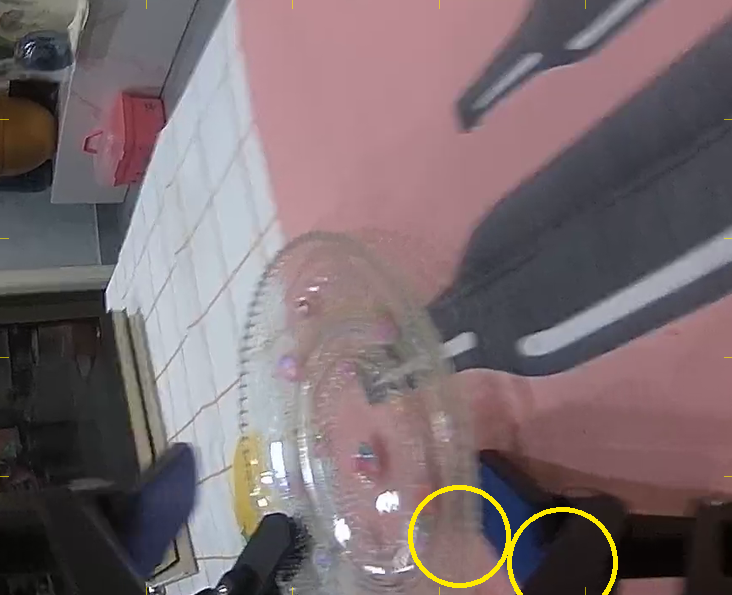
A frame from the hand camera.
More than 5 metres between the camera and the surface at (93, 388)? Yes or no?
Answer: no
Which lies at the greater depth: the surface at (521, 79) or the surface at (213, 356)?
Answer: It would be the surface at (213, 356).
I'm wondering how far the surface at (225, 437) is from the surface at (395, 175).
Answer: Close to 0.184 metres.
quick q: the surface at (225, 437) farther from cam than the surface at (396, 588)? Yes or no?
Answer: yes
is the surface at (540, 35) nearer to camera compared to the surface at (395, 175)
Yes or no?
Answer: yes
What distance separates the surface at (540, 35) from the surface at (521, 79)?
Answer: Close to 0.011 metres.
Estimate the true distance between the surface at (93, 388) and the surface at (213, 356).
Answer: ~2.461 metres
